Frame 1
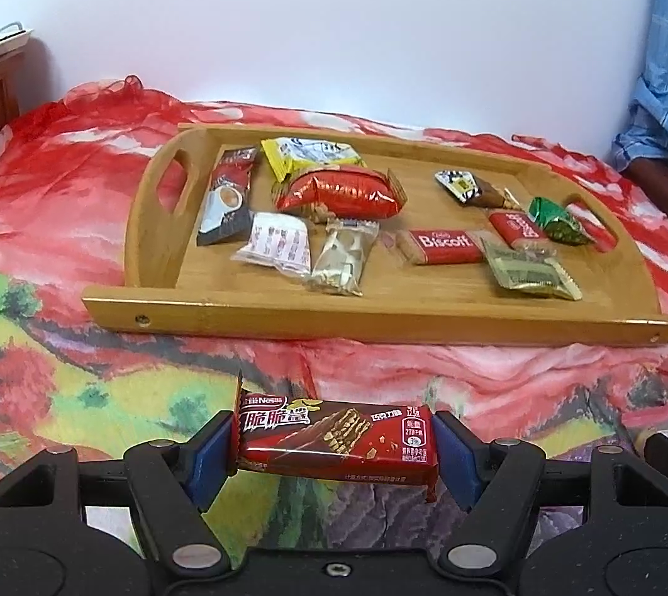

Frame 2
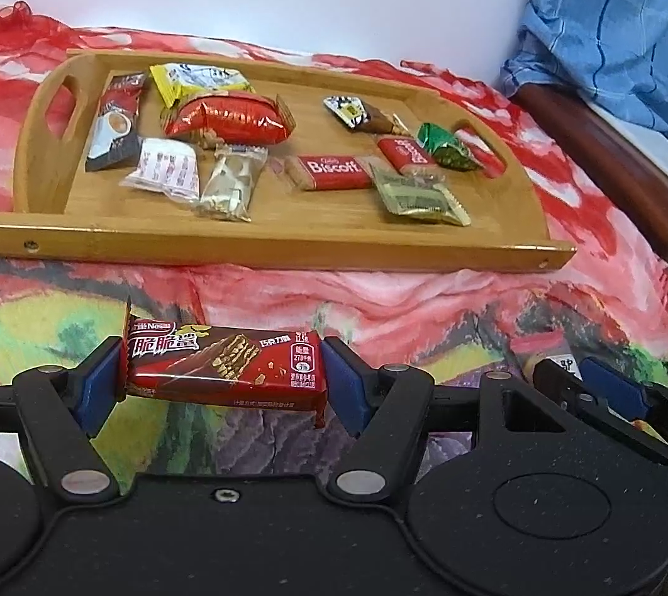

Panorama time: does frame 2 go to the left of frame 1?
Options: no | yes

no

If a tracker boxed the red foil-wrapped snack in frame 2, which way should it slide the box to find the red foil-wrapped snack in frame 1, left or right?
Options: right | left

right

